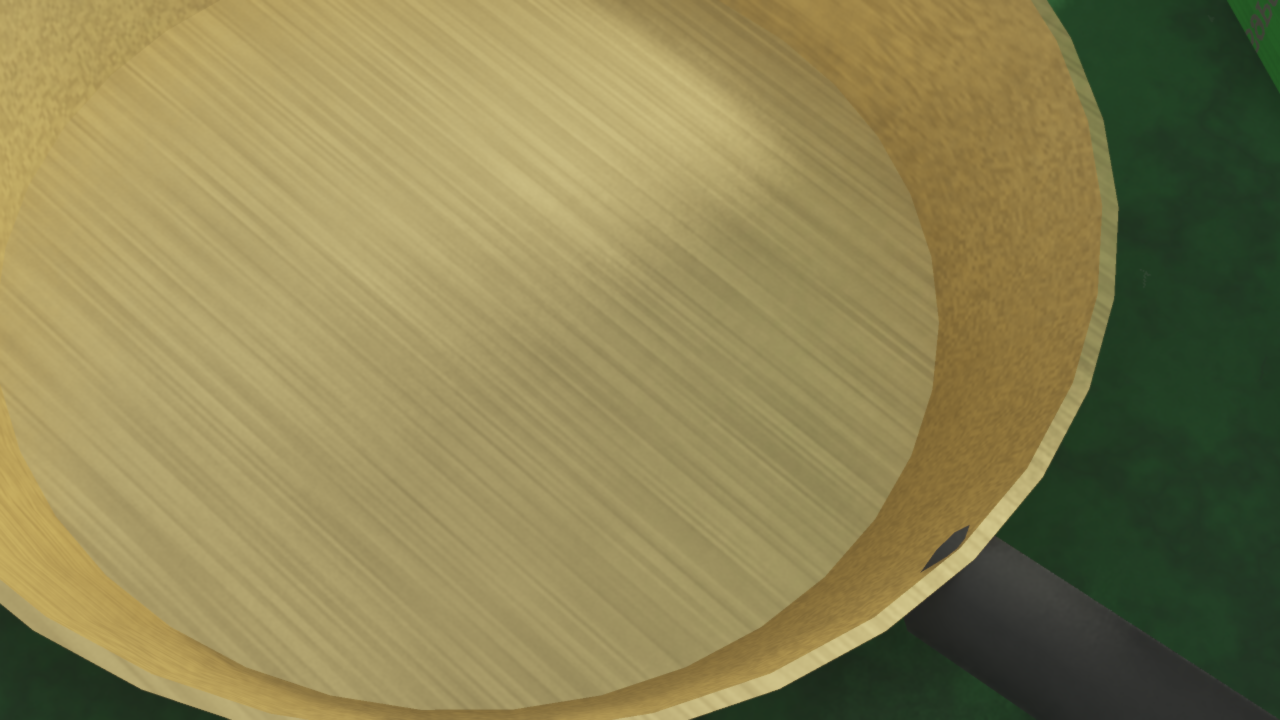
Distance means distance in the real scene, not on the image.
distance from the point at (97,98) to the point at (754,245): 140 millimetres
distance from camera to the point at (8,259): 477 millimetres
lens-to-point at (754,245) distance: 488 millimetres
point-to-point distance the point at (8,259)–the point at (2,111): 30 millimetres
the point at (566,466) z-depth: 457 millimetres
